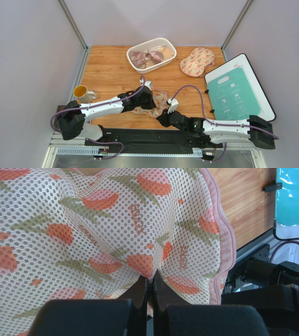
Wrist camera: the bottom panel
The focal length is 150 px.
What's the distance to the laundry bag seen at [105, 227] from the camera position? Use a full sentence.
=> From where the picture was taken, the laundry bag seen at [105, 227] is about 11 centimetres away.
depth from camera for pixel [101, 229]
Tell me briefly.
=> Pixel [101, 229] appears at a camera distance of 11 centimetres.
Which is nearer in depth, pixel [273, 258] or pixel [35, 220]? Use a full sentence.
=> Of pixel [273, 258] and pixel [35, 220], the lower depth value goes to pixel [35, 220].
